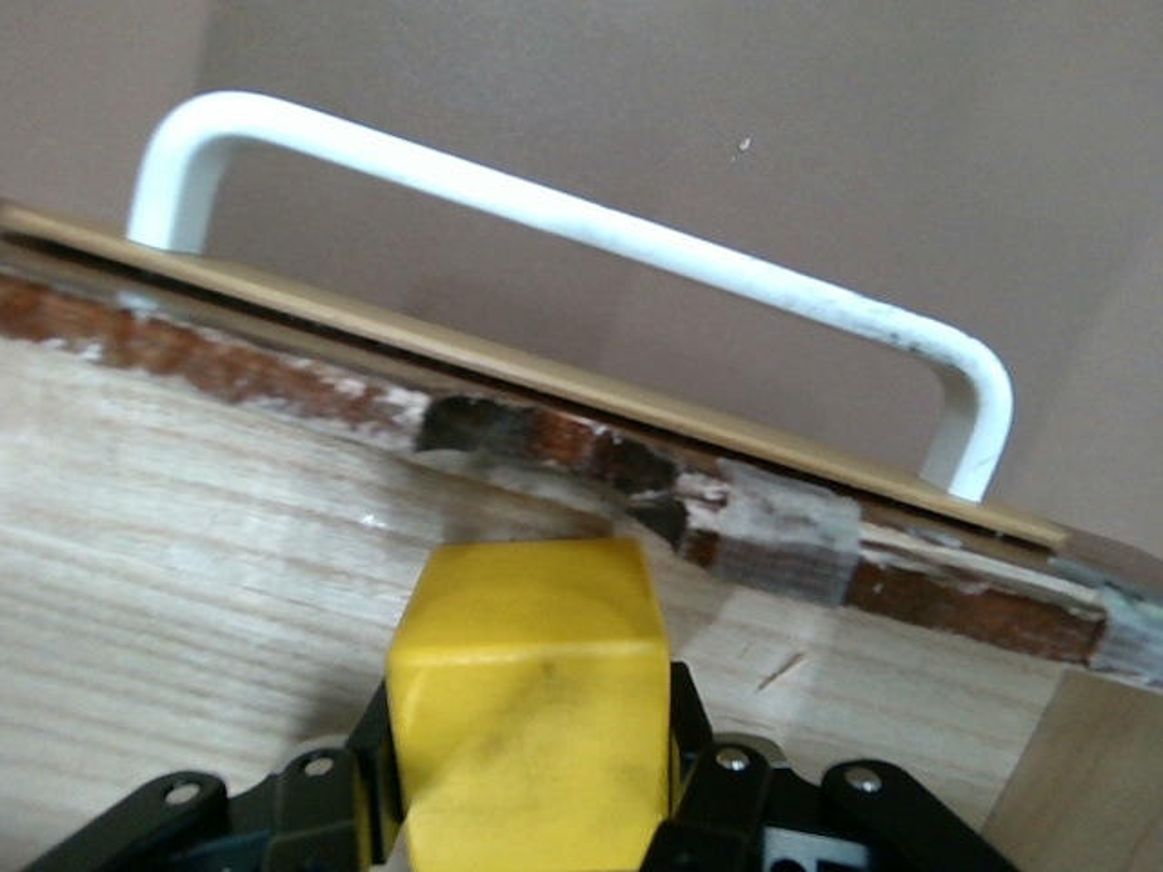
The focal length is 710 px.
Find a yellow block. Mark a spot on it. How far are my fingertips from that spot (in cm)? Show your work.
Where the fingertips would meet: at (539, 694), depth: about 16.4 cm
Yellow block: at (531, 658), depth: about 12.1 cm
Ahead = object depth - fingertip depth = 12.1 - 16.4 = -4.3 cm
Right of the fingertips: about 0.1 cm
Down from the fingertips: about -2.2 cm
Straight-line distance = sqrt(ahead^2 + right^2 + down^2) = sqrt((-4.3)^2 + 0.1^2 + (-2.2)^2) = 4.8 cm
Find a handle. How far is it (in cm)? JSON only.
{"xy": [191, 146], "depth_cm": 11.8}
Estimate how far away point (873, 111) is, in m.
0.255
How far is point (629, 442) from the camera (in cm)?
11.1
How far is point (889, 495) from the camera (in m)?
0.130
